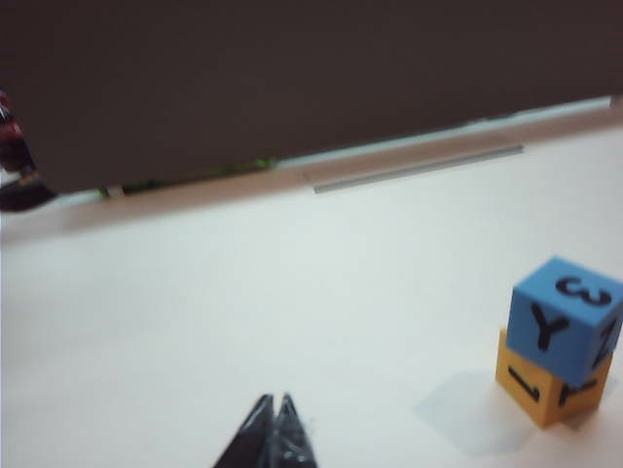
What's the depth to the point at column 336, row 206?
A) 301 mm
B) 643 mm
B) 643 mm
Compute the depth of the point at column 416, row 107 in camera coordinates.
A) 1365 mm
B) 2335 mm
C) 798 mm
C) 798 mm
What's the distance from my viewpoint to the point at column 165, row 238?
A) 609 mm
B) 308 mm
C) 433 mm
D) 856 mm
A) 609 mm
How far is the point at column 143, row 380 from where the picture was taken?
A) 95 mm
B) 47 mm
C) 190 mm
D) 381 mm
D) 381 mm
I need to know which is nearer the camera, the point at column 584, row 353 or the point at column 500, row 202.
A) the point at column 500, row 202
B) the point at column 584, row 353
B) the point at column 584, row 353
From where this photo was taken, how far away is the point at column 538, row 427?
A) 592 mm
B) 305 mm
B) 305 mm
